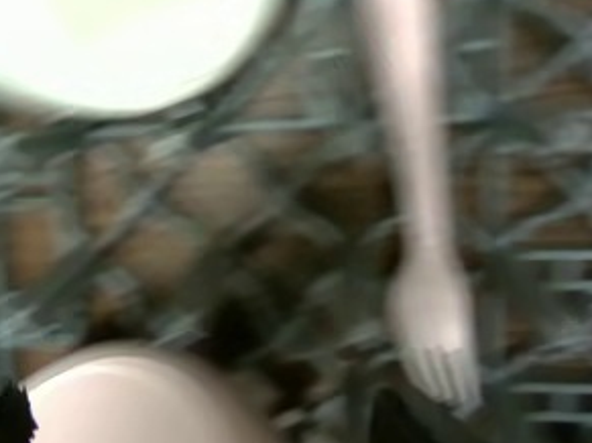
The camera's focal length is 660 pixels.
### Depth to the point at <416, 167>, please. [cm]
Maybe 25.5 centimeters.

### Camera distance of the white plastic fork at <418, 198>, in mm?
It's roughly 258 millimeters from the lens.

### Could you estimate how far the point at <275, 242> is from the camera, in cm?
It's about 27.2 centimeters away.

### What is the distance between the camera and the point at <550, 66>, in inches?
About 9.8 inches.

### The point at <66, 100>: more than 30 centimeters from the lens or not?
no

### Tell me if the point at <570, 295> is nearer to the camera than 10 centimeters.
no

